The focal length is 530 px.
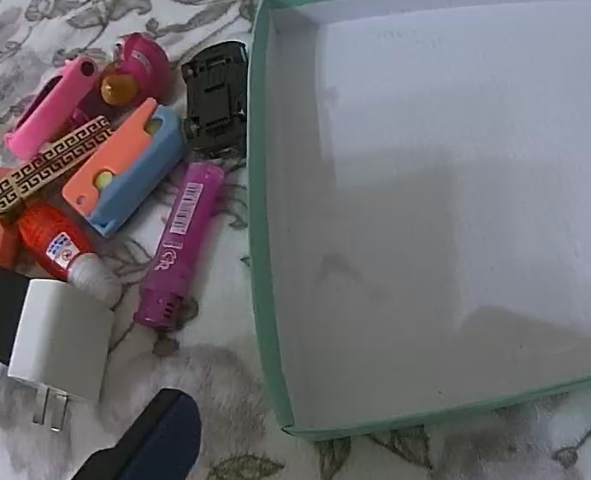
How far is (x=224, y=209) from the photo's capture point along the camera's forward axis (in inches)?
9.77

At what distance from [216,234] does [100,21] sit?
215mm

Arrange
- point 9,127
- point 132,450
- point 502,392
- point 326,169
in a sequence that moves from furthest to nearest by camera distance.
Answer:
point 9,127
point 326,169
point 502,392
point 132,450

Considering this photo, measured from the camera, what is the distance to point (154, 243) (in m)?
0.249

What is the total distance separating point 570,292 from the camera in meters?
0.191

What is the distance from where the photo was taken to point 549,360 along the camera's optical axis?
18.2 cm

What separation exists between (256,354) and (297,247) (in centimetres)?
4.9

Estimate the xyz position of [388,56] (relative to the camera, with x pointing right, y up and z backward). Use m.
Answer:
(0.048, 0.100, -0.270)

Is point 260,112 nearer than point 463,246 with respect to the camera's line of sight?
No

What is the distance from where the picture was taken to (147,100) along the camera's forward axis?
26.8 cm

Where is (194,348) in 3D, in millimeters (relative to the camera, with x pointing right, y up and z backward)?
(-44, -46, -219)

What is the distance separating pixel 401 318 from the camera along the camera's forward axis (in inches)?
8.01

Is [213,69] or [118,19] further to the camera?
[118,19]

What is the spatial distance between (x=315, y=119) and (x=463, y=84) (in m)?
0.078

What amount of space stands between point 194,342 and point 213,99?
115 millimetres

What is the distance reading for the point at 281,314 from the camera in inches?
8.50

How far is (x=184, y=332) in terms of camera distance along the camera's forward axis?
0.734ft

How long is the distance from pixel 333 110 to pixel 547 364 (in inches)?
6.24

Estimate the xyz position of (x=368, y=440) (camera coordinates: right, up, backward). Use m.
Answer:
(0.025, -0.075, -0.186)

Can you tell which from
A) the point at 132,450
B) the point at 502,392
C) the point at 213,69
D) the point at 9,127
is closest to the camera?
the point at 132,450

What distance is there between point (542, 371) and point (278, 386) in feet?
0.328

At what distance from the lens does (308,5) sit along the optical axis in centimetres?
28.1

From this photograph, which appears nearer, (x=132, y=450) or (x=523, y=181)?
(x=132, y=450)
